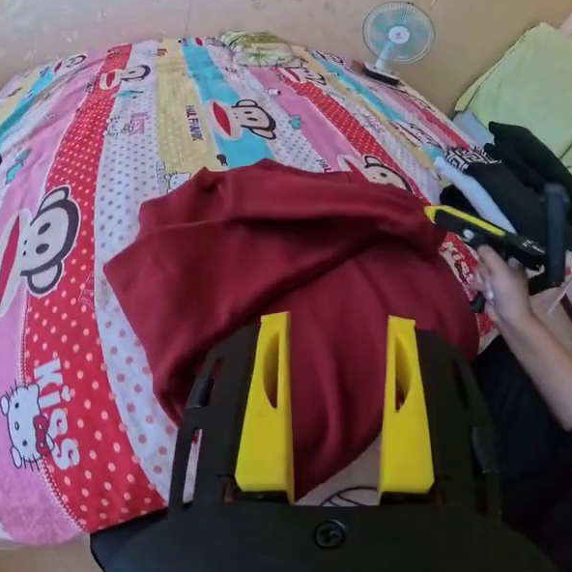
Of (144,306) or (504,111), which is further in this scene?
(504,111)

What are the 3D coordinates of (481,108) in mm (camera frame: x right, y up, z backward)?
(1489, 1540, -1601)

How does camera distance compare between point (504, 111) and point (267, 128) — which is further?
point (504, 111)

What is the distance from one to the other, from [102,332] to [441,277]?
19.15 inches

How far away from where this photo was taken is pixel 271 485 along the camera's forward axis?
57 millimetres

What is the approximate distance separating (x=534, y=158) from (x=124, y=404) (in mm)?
1028

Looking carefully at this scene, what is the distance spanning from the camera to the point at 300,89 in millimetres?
850

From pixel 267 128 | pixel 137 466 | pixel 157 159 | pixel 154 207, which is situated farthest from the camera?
pixel 267 128

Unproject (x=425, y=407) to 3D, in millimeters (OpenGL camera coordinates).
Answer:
(41, -36, -69)

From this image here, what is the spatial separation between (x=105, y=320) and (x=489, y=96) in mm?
2703

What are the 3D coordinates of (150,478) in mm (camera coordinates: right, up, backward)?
(-146, -182, -215)

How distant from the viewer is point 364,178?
0.58 meters

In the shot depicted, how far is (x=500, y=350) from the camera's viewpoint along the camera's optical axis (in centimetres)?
42.6

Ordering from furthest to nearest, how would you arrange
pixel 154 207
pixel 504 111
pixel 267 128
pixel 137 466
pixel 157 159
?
pixel 504 111 > pixel 267 128 > pixel 157 159 > pixel 154 207 > pixel 137 466

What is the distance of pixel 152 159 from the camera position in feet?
1.53

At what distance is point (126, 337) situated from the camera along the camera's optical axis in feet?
0.92

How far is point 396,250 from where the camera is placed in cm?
40.4

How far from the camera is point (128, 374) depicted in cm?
25.8

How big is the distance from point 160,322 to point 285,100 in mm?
804

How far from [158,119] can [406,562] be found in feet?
2.50

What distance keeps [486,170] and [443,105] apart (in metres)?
2.04

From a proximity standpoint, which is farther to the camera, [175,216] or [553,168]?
[553,168]

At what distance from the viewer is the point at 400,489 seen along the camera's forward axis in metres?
0.05
